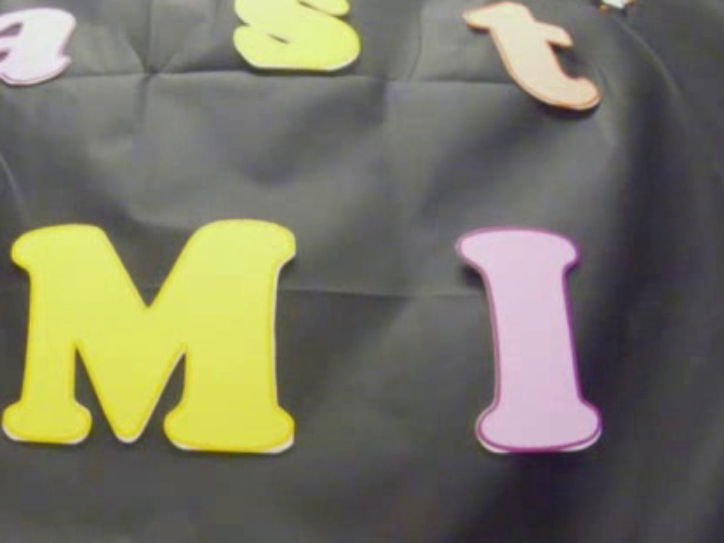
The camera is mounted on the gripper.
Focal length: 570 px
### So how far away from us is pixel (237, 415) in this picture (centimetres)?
60.5

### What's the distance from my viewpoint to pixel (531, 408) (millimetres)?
631

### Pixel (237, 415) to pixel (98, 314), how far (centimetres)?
22.0

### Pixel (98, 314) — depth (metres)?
0.613

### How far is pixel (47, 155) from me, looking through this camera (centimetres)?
68.4

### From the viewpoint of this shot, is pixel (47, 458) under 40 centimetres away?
No.

